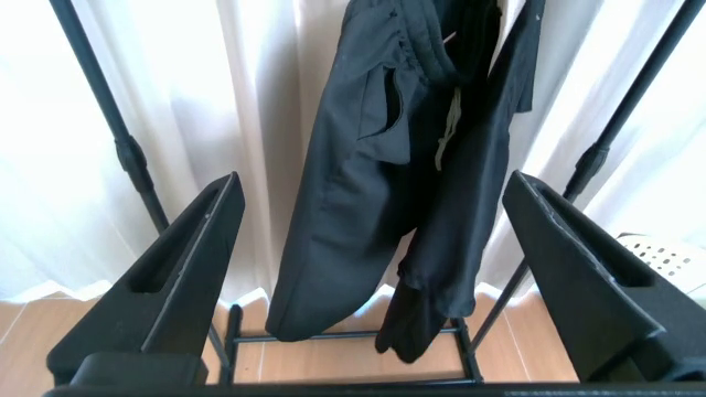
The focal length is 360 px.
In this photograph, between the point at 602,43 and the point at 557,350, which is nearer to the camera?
the point at 602,43

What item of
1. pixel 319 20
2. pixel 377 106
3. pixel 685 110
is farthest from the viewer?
pixel 685 110

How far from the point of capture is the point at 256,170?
82.0 centimetres

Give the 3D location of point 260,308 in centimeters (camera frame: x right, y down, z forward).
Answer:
(-33.5, 41.5, 134.7)

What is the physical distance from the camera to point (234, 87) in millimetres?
646

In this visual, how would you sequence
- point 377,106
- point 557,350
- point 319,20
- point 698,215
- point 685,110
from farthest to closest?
1. point 557,350
2. point 698,215
3. point 685,110
4. point 319,20
5. point 377,106

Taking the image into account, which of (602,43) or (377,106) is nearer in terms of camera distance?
(377,106)

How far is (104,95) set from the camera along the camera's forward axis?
0.420m

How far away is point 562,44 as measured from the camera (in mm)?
672

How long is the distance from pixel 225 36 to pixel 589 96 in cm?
70.2

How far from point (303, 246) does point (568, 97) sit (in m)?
0.674

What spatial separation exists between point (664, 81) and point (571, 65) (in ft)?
0.683

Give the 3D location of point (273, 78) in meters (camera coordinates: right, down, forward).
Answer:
(-0.138, -0.215, 0.643)

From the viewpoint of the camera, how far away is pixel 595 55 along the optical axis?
25.96 inches

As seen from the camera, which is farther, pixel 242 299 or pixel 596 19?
pixel 242 299

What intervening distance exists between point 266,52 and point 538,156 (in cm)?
64.6

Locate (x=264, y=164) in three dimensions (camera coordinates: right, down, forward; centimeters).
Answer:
(-19.2, -7.5, 80.4)

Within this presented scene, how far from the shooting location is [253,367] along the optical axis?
45.64 inches

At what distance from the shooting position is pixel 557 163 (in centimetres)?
85.8

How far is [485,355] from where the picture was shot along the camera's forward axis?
1248mm

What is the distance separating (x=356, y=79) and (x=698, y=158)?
96.7 centimetres

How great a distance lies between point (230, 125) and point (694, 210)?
116.8 cm

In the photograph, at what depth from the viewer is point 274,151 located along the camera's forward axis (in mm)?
783
